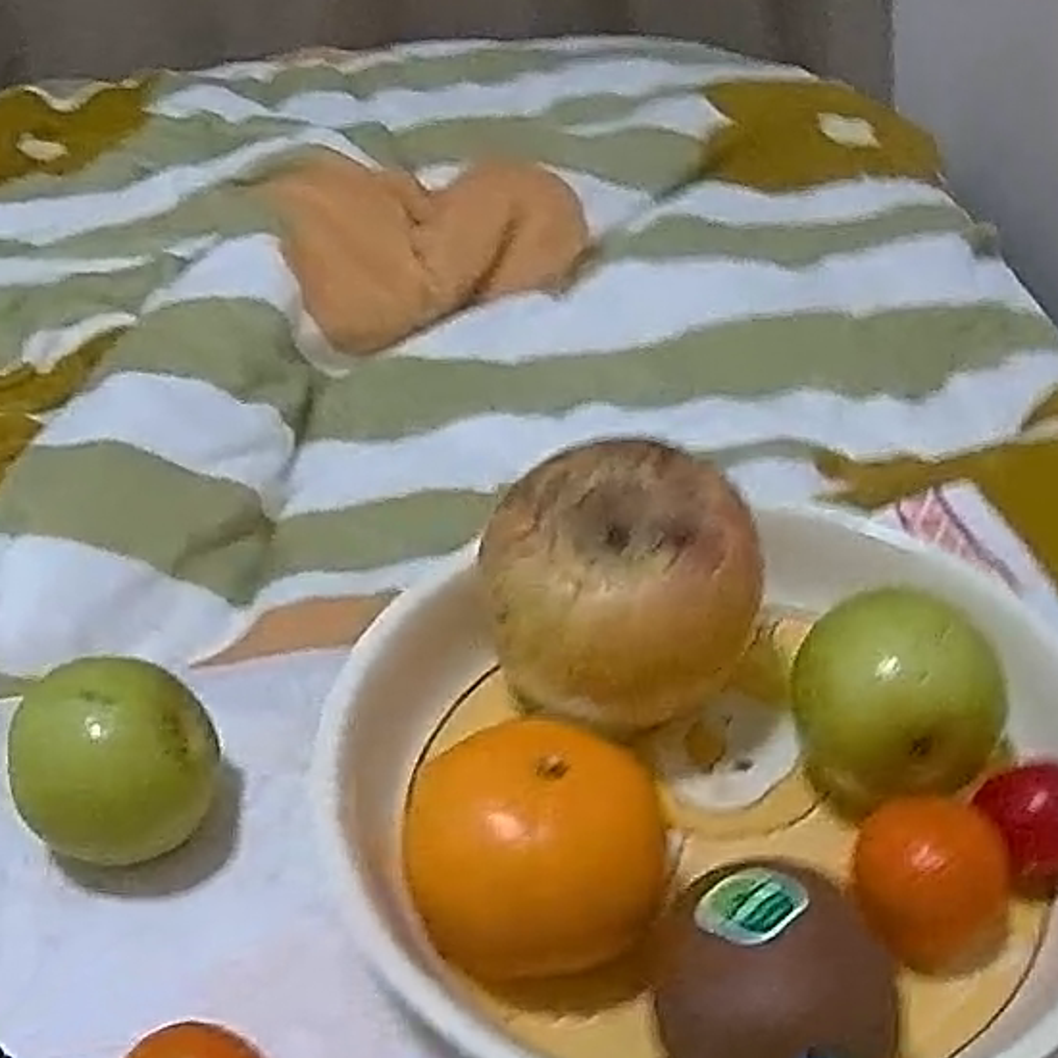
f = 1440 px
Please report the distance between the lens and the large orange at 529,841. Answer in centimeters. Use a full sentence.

The distance from the camera to the large orange at 529,841 is 29.8 centimeters.

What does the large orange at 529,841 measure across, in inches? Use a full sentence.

A grasp on the large orange at 529,841 requires a jaw opening of about 2.2 inches.

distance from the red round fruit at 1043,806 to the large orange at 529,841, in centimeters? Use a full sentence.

The straight-line distance between the red round fruit at 1043,806 and the large orange at 529,841 is 12.4 centimeters.

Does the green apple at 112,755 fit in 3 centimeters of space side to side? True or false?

false

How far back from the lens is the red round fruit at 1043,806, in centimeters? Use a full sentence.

The z-distance from the camera to the red round fruit at 1043,806 is 31.1 centimeters.

